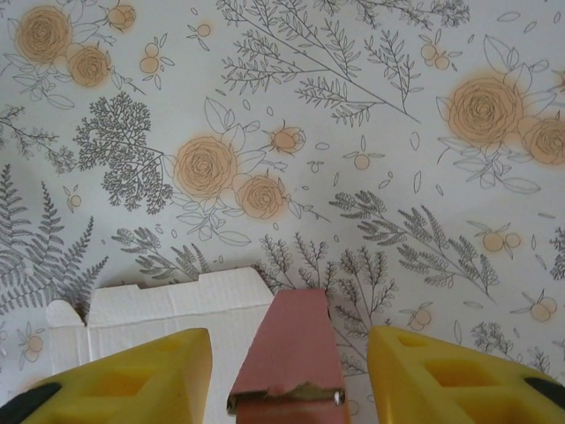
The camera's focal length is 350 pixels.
**Sideways move to line up with the thin cardboard paper box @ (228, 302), please.
A) right: 36 mm
B) left: 36 mm**
B

**200 mm forward along the gripper axis — would that still leave it short of the thin cardboard paper box?
A) No
B) Yes**
A

